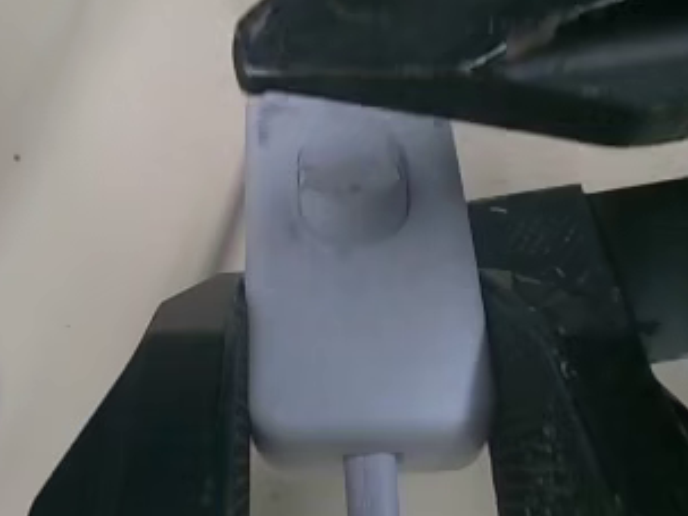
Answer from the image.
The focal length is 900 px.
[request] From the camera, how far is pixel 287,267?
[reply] 0.088 meters
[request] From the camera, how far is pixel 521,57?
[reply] 0.070 meters
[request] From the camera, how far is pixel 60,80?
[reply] 0.269 meters
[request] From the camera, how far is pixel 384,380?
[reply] 0.083 meters
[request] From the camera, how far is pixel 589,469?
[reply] 0.065 meters
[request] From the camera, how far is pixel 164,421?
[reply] 0.069 meters
